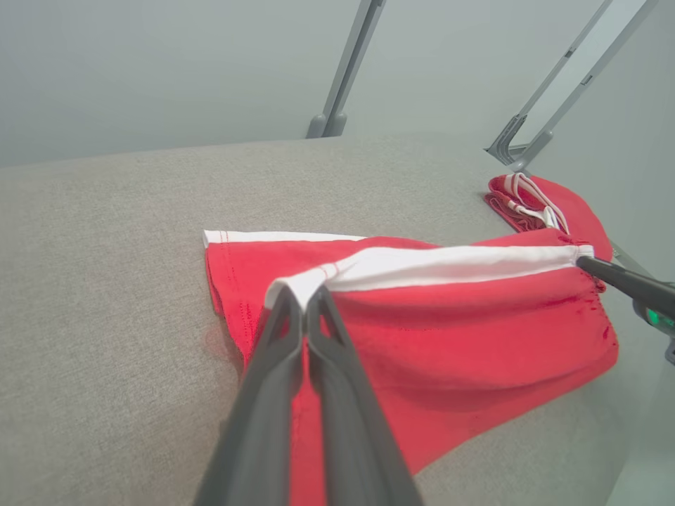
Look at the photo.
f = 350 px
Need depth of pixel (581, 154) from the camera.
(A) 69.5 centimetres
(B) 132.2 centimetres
B
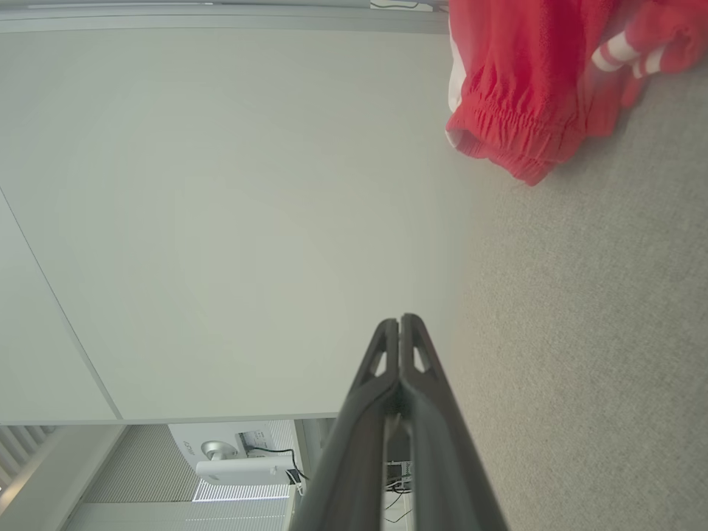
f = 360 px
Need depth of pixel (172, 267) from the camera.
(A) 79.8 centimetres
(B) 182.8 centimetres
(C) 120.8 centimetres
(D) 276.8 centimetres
A
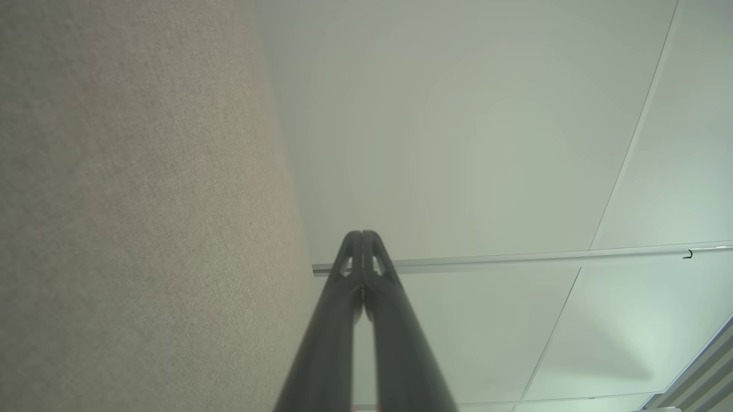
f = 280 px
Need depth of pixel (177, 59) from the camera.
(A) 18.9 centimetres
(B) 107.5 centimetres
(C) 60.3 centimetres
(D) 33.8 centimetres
A
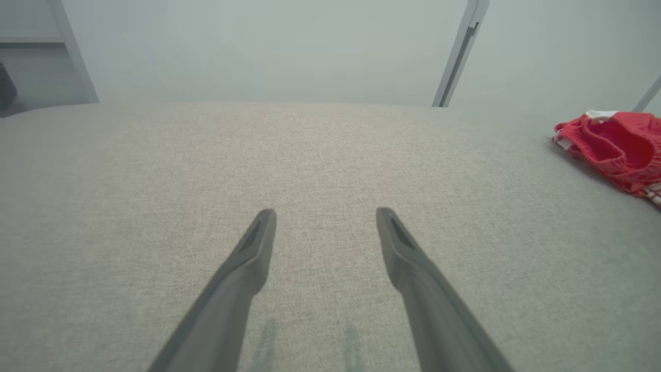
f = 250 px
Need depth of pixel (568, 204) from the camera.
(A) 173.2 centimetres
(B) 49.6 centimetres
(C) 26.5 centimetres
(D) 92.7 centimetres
C
